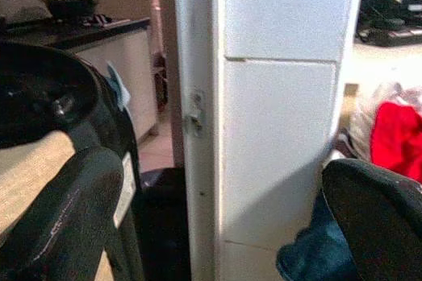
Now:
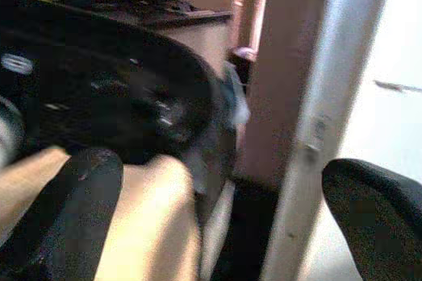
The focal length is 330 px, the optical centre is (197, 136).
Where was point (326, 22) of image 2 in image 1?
[177, 18]
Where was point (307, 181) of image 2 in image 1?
[200, 145]
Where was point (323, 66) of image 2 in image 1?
[186, 51]
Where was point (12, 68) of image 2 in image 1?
out of view
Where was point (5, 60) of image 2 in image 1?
out of view
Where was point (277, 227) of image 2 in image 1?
[190, 189]
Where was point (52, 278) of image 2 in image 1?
on the gripper
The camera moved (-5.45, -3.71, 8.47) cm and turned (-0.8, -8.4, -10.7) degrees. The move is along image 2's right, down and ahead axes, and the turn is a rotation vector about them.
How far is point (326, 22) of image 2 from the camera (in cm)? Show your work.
In image 1: (177, 18)
Lens distortion: small
Without the rotation = (177, 18) rotated by (0.8, 8.4, 10.7) degrees = (248, 15)
Shift in x = 248 − 326 = -78 px
Pixels from centre = 248 − 197 = 51 px
Depth = (focal length × move right − pixels from centre × move ahead) / shift = (330 × (-5.45) − 51 × 8.47) / (-78) = (-1798.5 − 431.97) / (-78) = -2230.47 / (-78) = 28.6 cm
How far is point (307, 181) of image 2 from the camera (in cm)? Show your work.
In image 1: (200, 145)
Lens distortion: small
Without the rotation = (200, 145) rotated by (0.8, 8.4, 10.7) degrees = (247, 145)
Shift in x = 247 − 307 = -60 px
Pixels from centre = 247 − 197 = 50 px
Depth = (focal length × move right − pixels from centre × move ahead) / shift = (330 × (-5.45) − 50 × 8.47) / (-60) = (-1798.5 − 423.5) / (-60) = -2222 / (-60) = 37.0 cm
